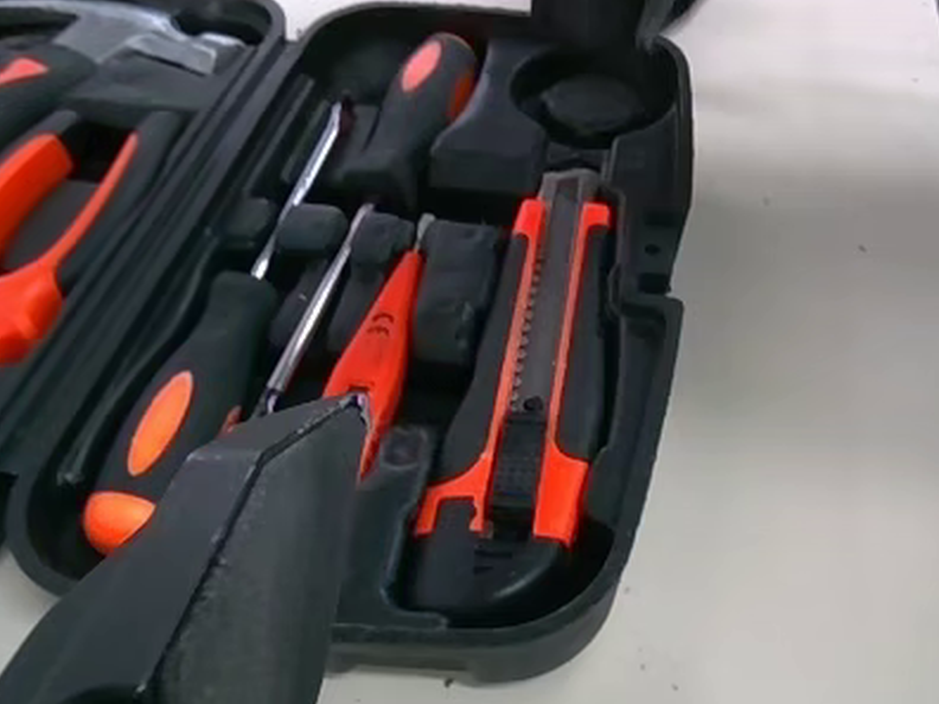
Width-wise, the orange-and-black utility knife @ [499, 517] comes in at 3.4 centimeters.
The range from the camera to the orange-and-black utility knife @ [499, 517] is 21.5 centimeters.
